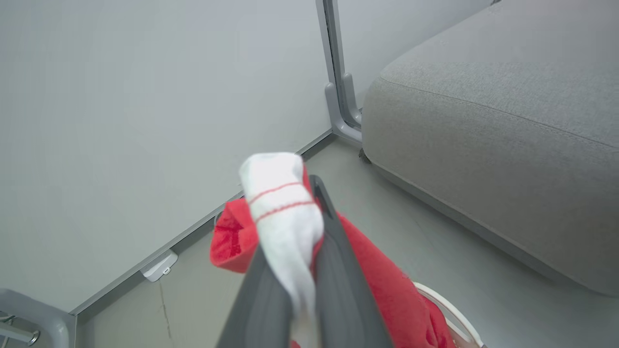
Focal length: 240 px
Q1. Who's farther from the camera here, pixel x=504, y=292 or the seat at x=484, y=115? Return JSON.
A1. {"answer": "pixel x=504, y=292"}

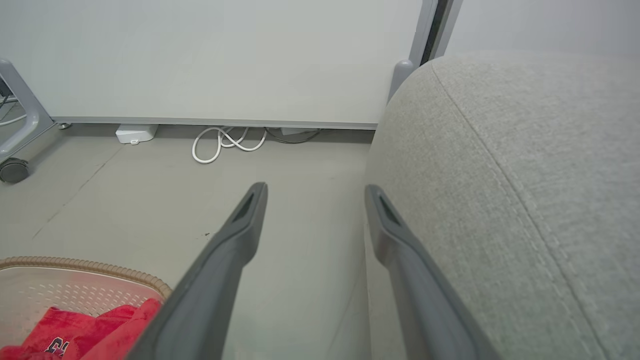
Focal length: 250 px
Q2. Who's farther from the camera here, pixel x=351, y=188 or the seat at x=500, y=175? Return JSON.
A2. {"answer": "pixel x=351, y=188"}

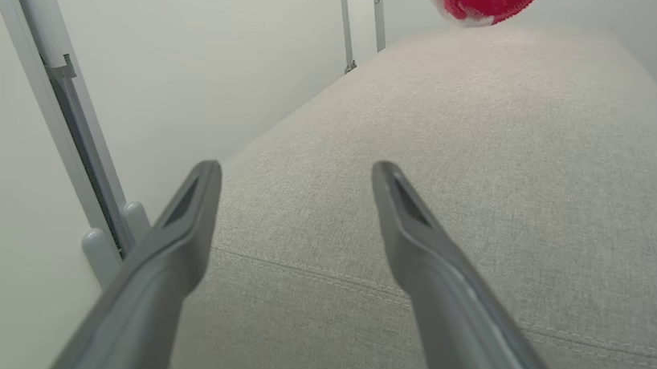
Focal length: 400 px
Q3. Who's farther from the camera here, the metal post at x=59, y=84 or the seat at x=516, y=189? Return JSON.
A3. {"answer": "metal post"}

